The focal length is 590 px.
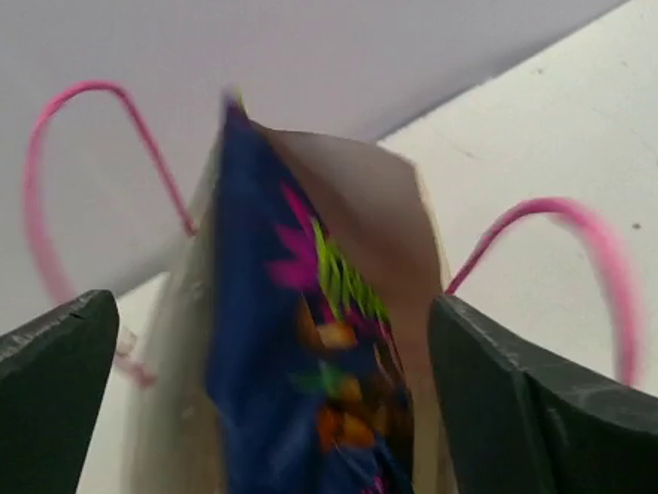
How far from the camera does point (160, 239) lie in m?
0.563

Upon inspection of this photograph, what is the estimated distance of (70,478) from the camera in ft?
0.391

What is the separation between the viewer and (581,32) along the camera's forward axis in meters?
0.653

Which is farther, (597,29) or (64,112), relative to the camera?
(597,29)

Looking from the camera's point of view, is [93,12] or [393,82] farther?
[393,82]

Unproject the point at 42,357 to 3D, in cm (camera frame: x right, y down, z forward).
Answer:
(-5.3, 2.0, 10.5)

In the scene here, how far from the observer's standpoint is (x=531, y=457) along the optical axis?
8.8 centimetres

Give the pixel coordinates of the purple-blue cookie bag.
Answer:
(303, 385)

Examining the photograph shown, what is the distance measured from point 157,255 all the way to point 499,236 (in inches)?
12.87

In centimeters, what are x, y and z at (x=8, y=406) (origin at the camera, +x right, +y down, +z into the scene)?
(-5.2, 2.6, 9.2)

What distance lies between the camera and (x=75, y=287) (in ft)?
1.793

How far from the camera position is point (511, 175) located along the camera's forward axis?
0.571 meters

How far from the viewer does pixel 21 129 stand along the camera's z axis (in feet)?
1.338

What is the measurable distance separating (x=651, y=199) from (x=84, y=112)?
483mm

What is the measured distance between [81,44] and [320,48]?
0.656 ft

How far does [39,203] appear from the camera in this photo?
0.461 m

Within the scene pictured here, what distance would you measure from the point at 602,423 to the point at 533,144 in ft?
1.820

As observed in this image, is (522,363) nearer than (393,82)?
Yes
